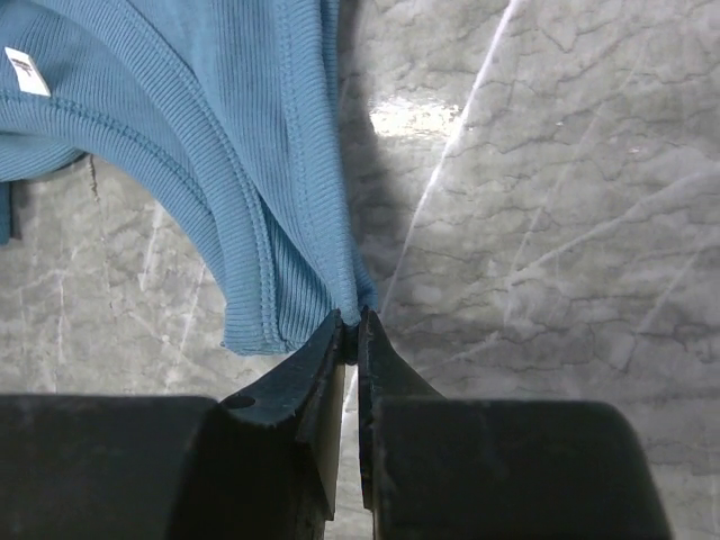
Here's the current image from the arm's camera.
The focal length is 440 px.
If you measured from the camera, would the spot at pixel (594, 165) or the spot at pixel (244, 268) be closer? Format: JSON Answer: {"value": "spot at pixel (594, 165)"}
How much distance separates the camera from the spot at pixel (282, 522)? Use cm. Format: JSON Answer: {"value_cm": 6.0}
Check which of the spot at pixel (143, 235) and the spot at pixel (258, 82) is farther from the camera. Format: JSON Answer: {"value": "spot at pixel (143, 235)"}
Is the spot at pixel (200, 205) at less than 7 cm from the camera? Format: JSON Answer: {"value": false}
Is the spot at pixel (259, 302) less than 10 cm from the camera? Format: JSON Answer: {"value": false}
